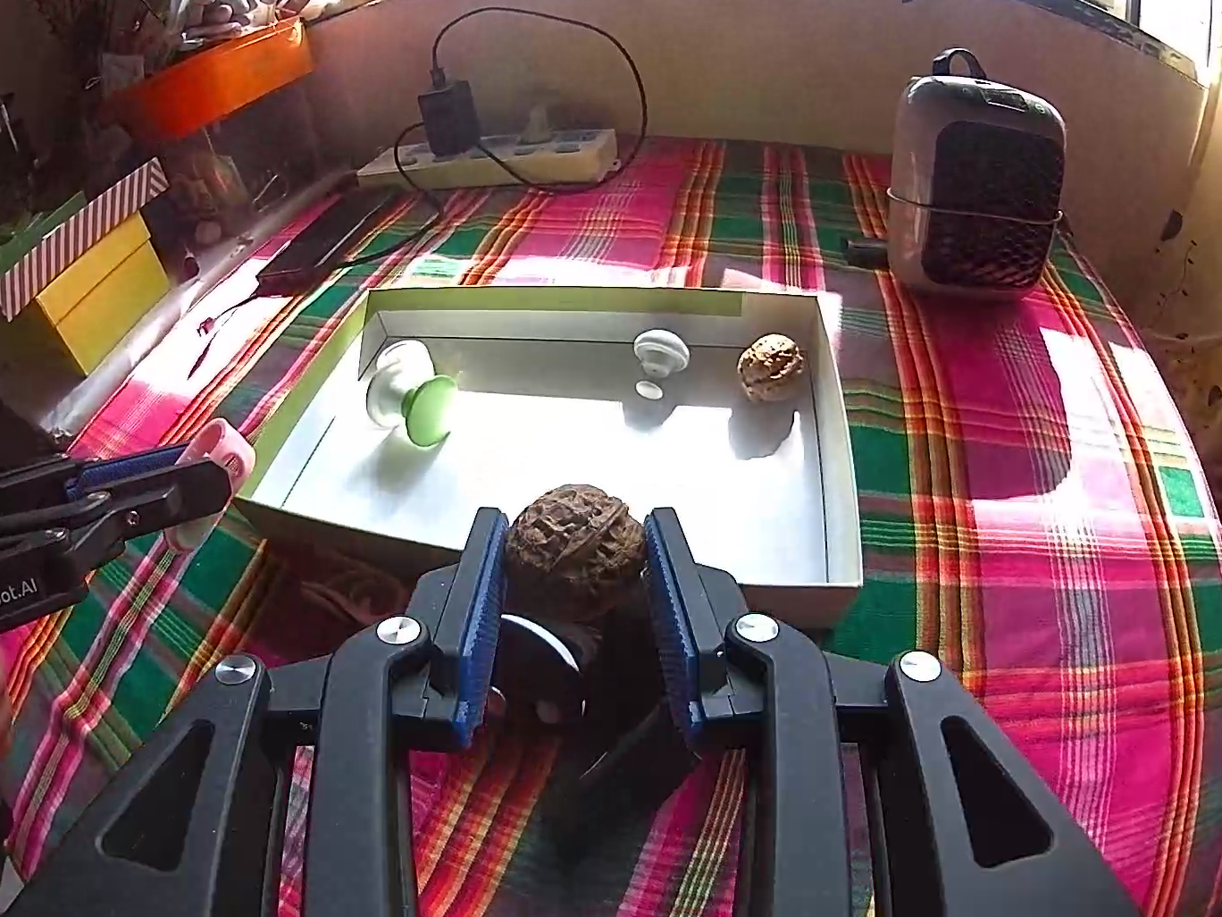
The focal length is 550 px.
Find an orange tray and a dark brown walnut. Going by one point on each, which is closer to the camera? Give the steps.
Orange tray: at (228, 76), depth ≈ 41.1 cm
Dark brown walnut: at (575, 544), depth ≈ 10.5 cm
Depths: 10.5 < 41.1
Closer to the camera: dark brown walnut
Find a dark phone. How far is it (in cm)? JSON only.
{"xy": [328, 241], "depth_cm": 41.1}
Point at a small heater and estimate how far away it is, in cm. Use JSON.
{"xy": [977, 169], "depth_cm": 21.4}
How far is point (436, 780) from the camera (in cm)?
14.2
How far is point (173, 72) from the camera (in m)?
0.373
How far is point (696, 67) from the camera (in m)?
0.451
